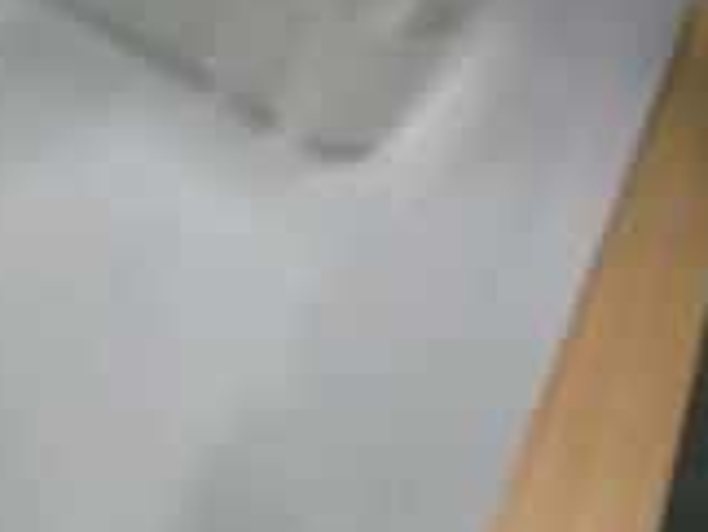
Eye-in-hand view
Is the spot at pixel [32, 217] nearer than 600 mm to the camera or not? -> Yes
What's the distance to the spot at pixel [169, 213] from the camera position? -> 26.9 cm
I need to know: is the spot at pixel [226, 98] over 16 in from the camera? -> No
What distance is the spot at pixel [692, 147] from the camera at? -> 42.4 cm
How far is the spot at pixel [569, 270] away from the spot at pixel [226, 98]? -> 12.2 cm
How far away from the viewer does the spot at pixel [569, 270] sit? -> 31.3 cm
